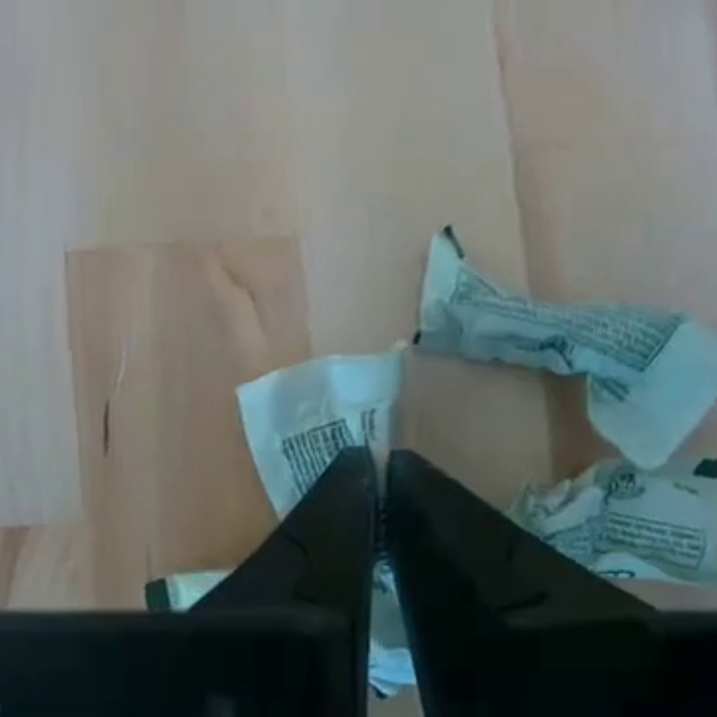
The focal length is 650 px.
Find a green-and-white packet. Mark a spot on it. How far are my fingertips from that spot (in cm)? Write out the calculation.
Where the fingertips would meet: at (382, 478), depth ≈ 11.0 cm
Green-and-white packet: at (660, 365), depth ≈ 11.7 cm
Ahead = object depth - fingertip depth = 11.7 - 11.0 = 0.7 cm
Right of the fingertips ≈ 5.2 cm
Down from the fingertips ≈ -1.9 cm
Straight-line distance = √(ahead² + right² + down²) = √(0.7² + 5.2² + (-1.9)²) = 5.6 cm
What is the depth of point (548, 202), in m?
0.13
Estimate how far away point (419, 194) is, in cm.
12.5
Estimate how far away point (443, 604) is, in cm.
7.2
